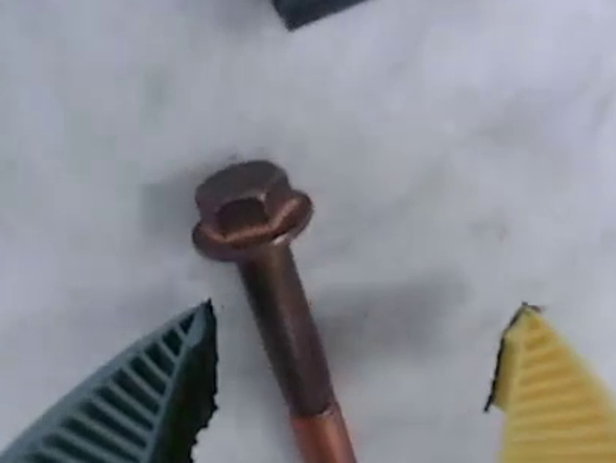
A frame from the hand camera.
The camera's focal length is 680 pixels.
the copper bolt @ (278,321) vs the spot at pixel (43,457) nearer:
The spot at pixel (43,457)
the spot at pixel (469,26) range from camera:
12.3 centimeters
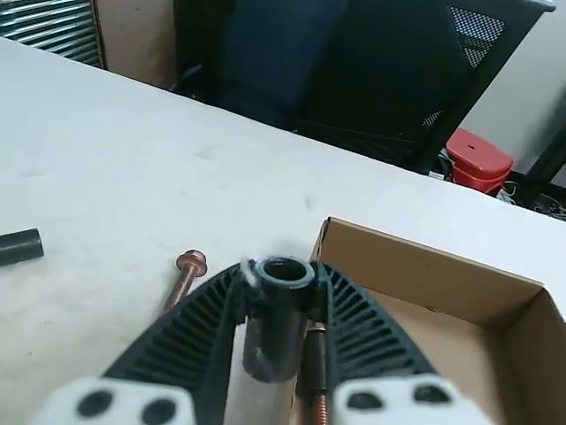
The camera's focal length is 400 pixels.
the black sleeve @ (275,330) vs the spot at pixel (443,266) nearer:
The black sleeve @ (275,330)
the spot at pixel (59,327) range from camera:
21.9 centimeters
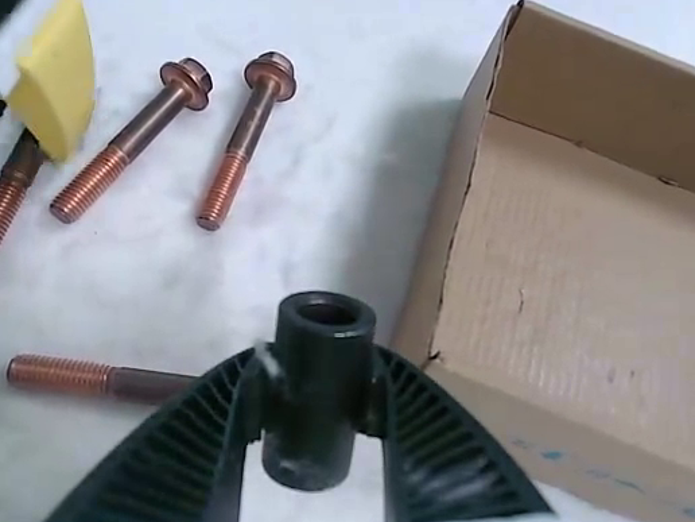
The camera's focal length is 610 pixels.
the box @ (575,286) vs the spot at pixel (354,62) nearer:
The box @ (575,286)
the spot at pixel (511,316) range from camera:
22.3 centimeters
